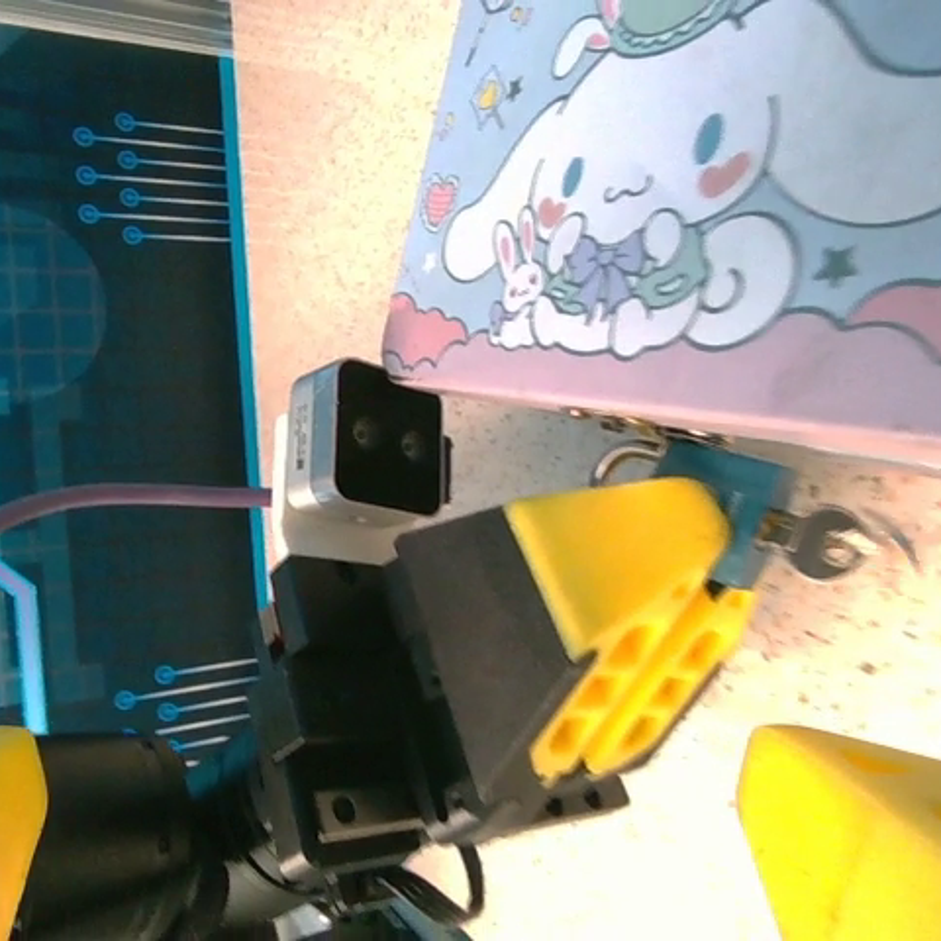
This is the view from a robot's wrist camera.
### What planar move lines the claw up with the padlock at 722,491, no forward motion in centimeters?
To center the padlock at 722,491 on the tool axis, the gripper moves 6 cm right and 1 cm up.

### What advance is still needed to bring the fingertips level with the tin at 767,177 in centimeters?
Along the tool axis, the tin at 767,177 sits beyond the tool tip by 5 cm.

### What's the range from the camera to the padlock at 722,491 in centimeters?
In this image, the depth of the padlock at 722,491 is roughly 15 cm.

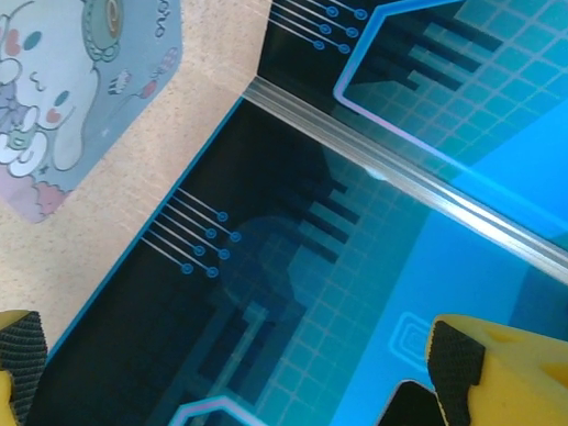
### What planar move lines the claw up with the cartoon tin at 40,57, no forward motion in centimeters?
To center the cartoon tin at 40,57 on the tool axis, the gripper moves 7 cm left and 4 cm up.

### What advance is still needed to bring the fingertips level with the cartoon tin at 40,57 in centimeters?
Along the tool axis, the cartoon tin at 40,57 sits beyond the tool tip by 8 cm.

